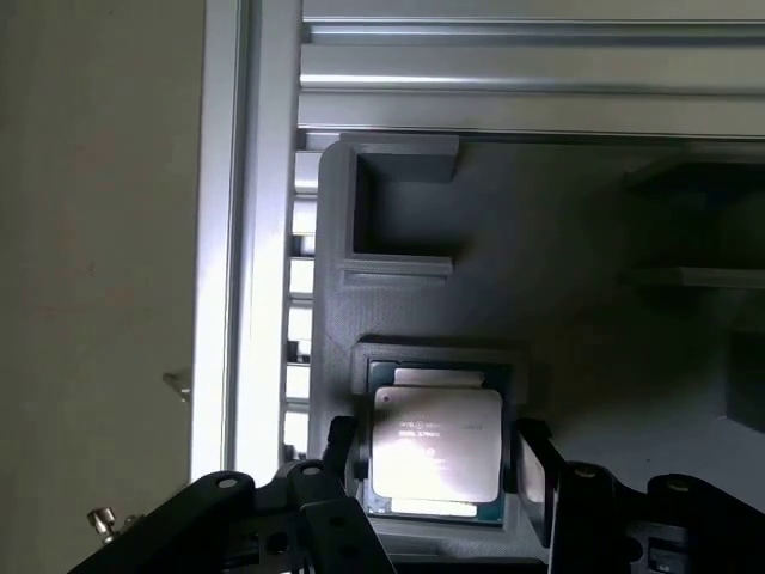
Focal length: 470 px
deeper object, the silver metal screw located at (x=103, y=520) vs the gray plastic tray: the silver metal screw
